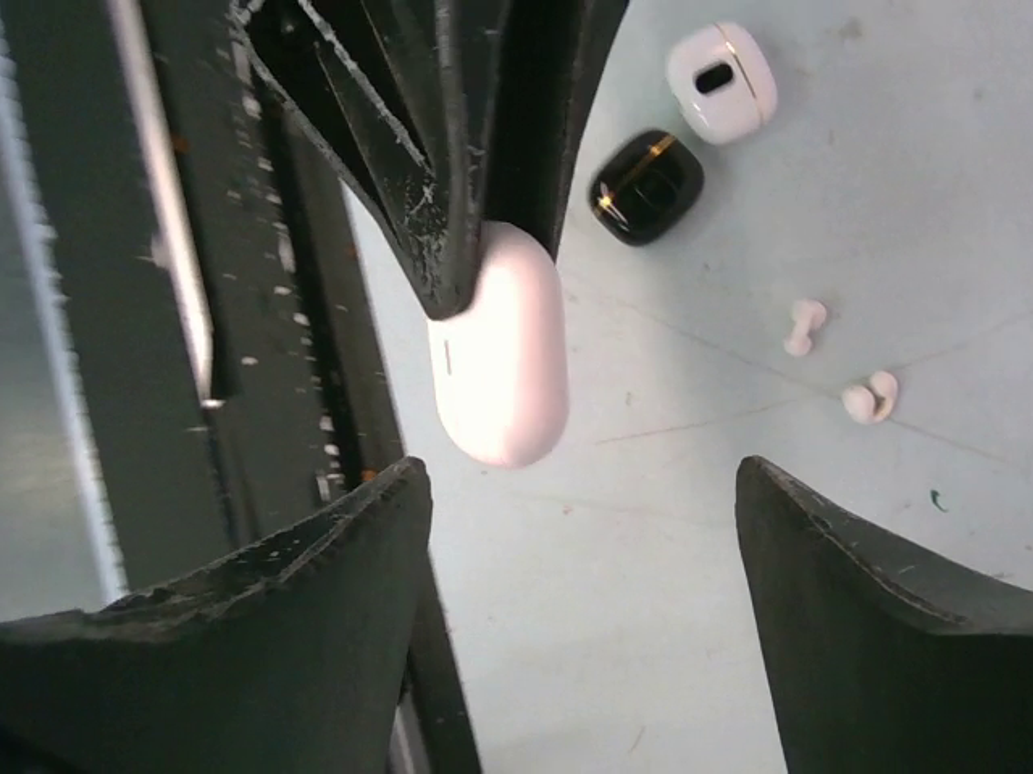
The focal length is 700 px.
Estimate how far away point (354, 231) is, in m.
0.35
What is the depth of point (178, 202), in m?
0.35
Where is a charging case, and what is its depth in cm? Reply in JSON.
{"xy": [499, 350], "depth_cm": 17.4}
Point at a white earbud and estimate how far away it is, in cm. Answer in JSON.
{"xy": [807, 310], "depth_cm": 32.8}
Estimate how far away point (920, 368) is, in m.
0.34
